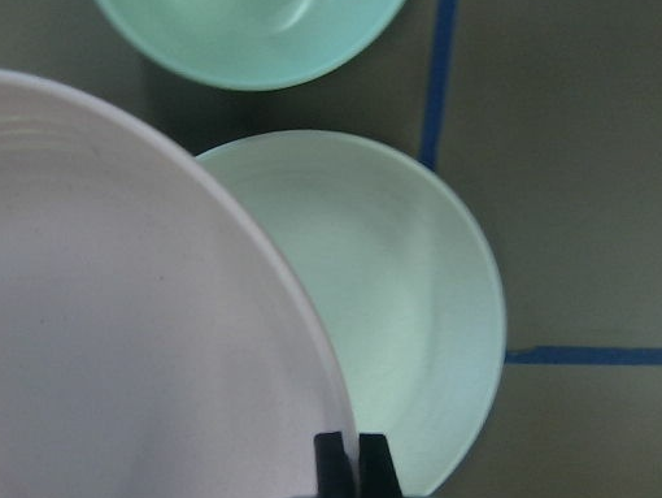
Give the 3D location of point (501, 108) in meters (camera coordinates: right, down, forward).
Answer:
(0.087, -0.071, 0.312)

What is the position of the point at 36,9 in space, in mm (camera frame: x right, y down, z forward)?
(-136, -110, 273)

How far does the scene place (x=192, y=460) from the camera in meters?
0.190

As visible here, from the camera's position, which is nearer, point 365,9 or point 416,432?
point 365,9

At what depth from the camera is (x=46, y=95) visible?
0.504 feet

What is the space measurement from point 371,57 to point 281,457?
0.199 m

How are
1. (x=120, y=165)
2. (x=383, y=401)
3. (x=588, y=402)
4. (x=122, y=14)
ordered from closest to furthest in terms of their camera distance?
(x=120, y=165) < (x=122, y=14) < (x=383, y=401) < (x=588, y=402)

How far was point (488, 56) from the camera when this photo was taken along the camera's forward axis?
0.307 m

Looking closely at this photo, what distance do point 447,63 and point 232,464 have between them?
8.57 inches

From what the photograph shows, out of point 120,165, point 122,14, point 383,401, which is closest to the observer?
point 120,165

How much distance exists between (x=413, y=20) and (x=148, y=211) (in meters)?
0.188

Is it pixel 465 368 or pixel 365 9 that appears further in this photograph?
pixel 465 368

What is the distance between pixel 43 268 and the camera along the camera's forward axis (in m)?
0.190

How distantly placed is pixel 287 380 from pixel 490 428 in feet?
0.641

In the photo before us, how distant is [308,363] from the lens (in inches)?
6.49

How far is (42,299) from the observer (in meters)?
0.193

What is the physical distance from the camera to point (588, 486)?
34.5 centimetres

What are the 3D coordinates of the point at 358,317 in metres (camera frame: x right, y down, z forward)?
(0.014, 0.035, 0.308)

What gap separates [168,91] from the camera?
286mm

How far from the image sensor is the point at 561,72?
31.4 cm

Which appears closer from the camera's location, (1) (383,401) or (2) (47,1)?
(2) (47,1)

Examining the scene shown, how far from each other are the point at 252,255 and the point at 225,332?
0.102 ft

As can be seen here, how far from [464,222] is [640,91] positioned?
0.126m
